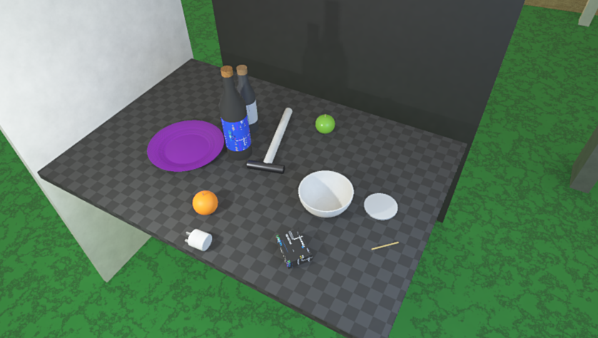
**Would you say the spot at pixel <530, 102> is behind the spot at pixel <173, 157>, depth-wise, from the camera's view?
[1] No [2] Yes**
[2] Yes

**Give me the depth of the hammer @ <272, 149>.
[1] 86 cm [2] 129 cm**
[2] 129 cm

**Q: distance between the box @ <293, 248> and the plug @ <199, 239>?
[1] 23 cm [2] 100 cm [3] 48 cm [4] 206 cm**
[1] 23 cm

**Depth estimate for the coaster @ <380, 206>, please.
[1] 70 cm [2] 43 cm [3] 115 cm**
[3] 115 cm

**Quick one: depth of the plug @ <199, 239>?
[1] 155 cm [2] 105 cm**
[2] 105 cm

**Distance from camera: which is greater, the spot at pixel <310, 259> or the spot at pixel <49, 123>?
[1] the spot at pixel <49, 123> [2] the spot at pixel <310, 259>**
[1] the spot at pixel <49, 123>

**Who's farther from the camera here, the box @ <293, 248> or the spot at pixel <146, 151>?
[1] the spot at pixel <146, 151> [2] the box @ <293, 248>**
[1] the spot at pixel <146, 151>

